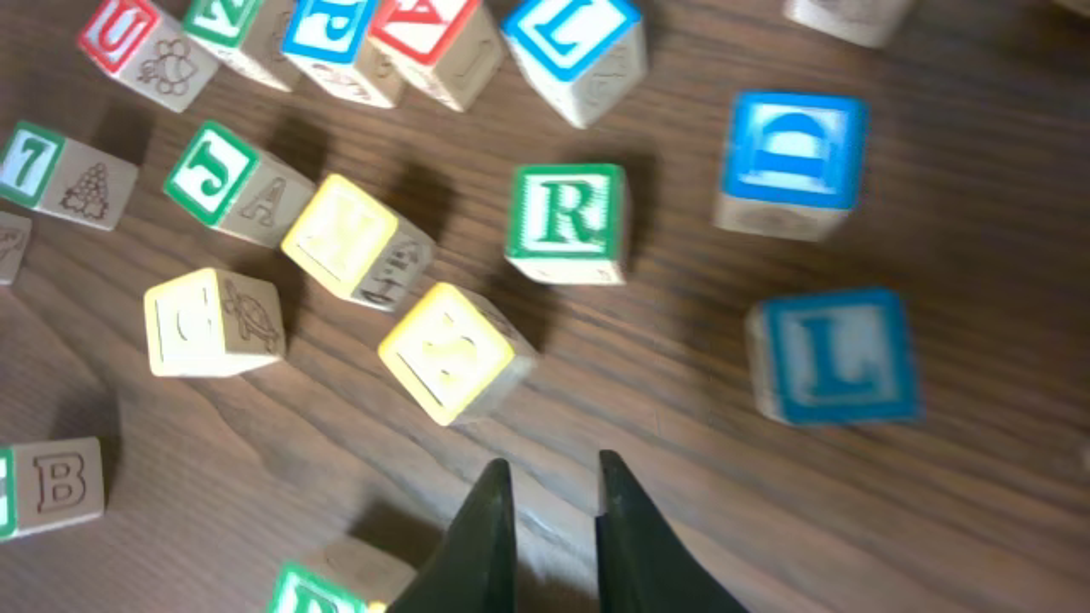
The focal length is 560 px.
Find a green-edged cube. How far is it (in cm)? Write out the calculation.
Position in the image: (232, 184)
Edges: (213, 227), (263, 150)
Span in the image = sqrt((263 - 213)**2 + (227 - 150)**2) = 92 px
Real span ~ 3.1 cm
Distance from the camera = focal length * real span / span in the image = 560 * 3.1 / 92 = 18.9 cm
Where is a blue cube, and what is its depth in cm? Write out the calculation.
Position in the image: (792, 169)
Edges: (727, 154), (860, 174)
Span in the image = sqrt((860 - 727)**2 + (174 - 154)**2) = 134 px
Real span ~ 3.2 cm
Distance from the camera = focal length * real span / span in the image = 560 * 3.2 / 134 = 13.4 cm
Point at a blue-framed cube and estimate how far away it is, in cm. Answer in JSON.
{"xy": [830, 355], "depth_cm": 13.1}
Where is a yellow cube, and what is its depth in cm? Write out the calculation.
Position in the image: (353, 244)
Edges: (305, 211), (409, 285)
Span in the image = sqrt((409 - 305)**2 + (285 - 211)**2) = 128 px
Real span ~ 4.0 cm
Distance from the camera = focal length * real span / span in the image = 560 * 4.0 / 128 = 17.5 cm
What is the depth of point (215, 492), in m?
0.202
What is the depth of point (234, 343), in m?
0.179
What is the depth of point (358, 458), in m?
0.190
